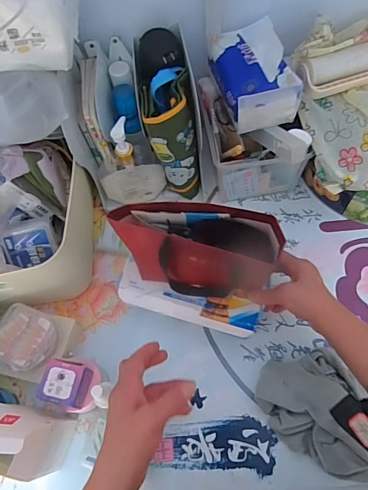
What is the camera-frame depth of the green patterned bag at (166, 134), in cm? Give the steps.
Edge pixels: (177, 75), (192, 198)
Physical size across the line of sight ~ 18.4 cm
Size in the image = sqrt((192 - 177)**2 + (198 - 75)**2) = 124 px
Focal length ~ 380 px
Distance from the camera = focal length * physical size / size in the image = 380 * 18.4 / 124 = 56.4 cm
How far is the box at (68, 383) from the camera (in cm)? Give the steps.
Edge pixels: (76, 361), (60, 406)
Physical size across the line of sight ~ 5.7 cm
Size in the image = sqrt((76 - 60)**2 + (406 - 361)**2) = 48 px
Distance from the camera = focal length * physical size / size in the image = 380 * 5.7 / 48 = 45.1 cm
